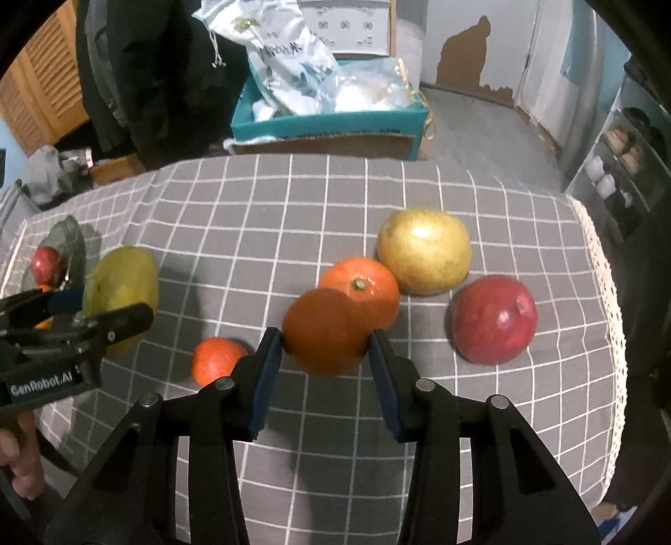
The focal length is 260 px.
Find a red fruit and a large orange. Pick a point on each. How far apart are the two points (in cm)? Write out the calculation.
Red fruit: pixel (495, 318), depth ≈ 14.3 cm
Large orange: pixel (362, 278), depth ≈ 16.9 cm
Offset across the image ≈ 9.2 cm
Depth offset = 16.9 − 14.3 = 2.6 cm
Total distance = √(offset across the image² + depth offset²) = √(9.2² + 2.6²) = 9.6 cm
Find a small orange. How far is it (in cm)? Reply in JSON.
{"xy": [215, 356], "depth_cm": 15.8}
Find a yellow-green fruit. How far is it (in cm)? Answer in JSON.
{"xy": [422, 245], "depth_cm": 16.6}
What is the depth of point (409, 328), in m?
0.203
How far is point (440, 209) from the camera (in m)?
0.241
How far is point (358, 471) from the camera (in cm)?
14.5
